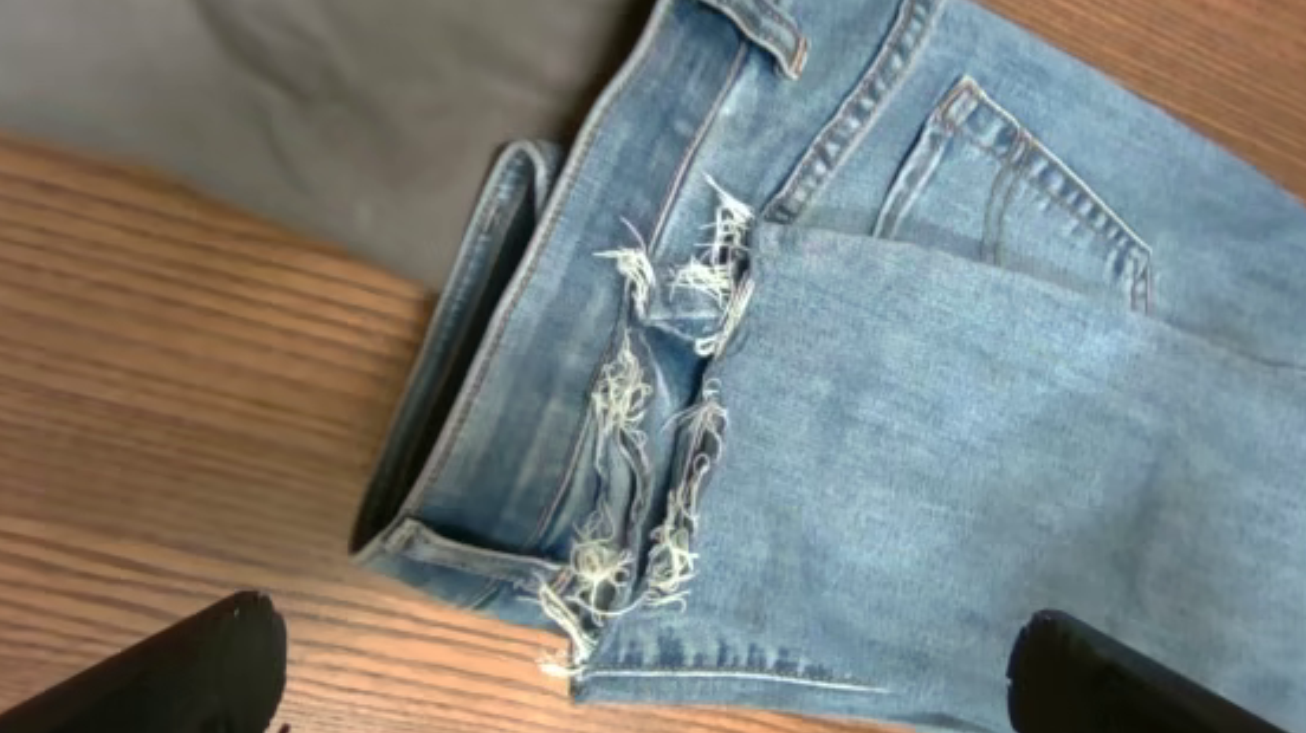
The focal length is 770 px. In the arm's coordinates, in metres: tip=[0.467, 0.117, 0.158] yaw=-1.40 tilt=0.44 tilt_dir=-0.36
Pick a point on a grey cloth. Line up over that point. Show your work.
Grey cloth: pixel (315, 72)
Where the gripper would land: (548, 446)
Gap right in the picture ~ -0.065 m
Gap up in the picture ~ 0.106 m
Picture right, in the arm's axes = (cos(yaw), sin(yaw)) = (cos(-1.40), sin(-1.40)) = (0.170, -0.985)
Picture up, in the arm's axes = (-sin(yaw), cos(yaw)) = (0.985, 0.170)
Move = gap right * picture right + gap up * picture up = -0.065 * (0.170, -0.985) + 0.106 * (0.985, 0.170) = (0.093, 0.082) m
Goal = tip + move = (0.467, 0.117) + (0.093, 0.082) = (0.560, 0.199) m
Length of the move = sqrt(0.093**2 + 0.082**2) = 0.124 m
Lined up to begin with (within 0.02 m)? 0.124 >= 0.02, so no
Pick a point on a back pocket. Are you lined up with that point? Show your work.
Back pocket: pixel (990, 202)
Where the gripper would land: (548, 446)
Gap right in the picture ~ 0.157 m
Gap up in the picture ~ 0.079 m
Picture right, in the arm's axes = (cos(yaw), sin(yaw)) = (cos(-1.40), sin(-1.40)) = (0.170, -0.985)
Picture up, in the arm's axes = (-sin(yaw), cos(yaw)) = (0.985, 0.170)
Move = gap right * picture right + gap up * picture up = 0.157 * (0.170, -0.985) + 0.079 * (0.985, 0.170) = (0.105, -0.141) m
Goal = tip + move = (0.467, 0.117) + (0.105, -0.141) = (0.572, -0.024) m
Length of the move = sqrt(0.105**2 + (-0.141)**2) = 0.176 m
Lined up (within 0.02 m)? 0.176 >= 0.02, so no
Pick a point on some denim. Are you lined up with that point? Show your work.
Denim: pixel (912, 362)
Where the gripper would land: (548, 446)
Gap right in the picture ~ 0.127 m
Gap up in the picture ~ 0.022 m
Picture right, in the arm's axes = (cos(yaw), sin(yaw)) = (cos(-1.40), sin(-1.40)) = (0.170, -0.985)
Picture up, in the arm's axes = (-sin(yaw), cos(yaw)) = (0.985, 0.170)
Move = gap right * picture right + gap up * picture up = 0.127 * (0.170, -0.985) + 0.022 * (0.985, 0.170) = (0.043, -0.121) m
Goal = tip + move = (0.467, 0.117) + (0.043, -0.121) = (0.510, -0.004) m
Length of the move = sqrt(0.043**2 + (-0.121)**2) = 0.128 m
Lined up (within 0.02 m)? 0.128 >= 0.02, so no
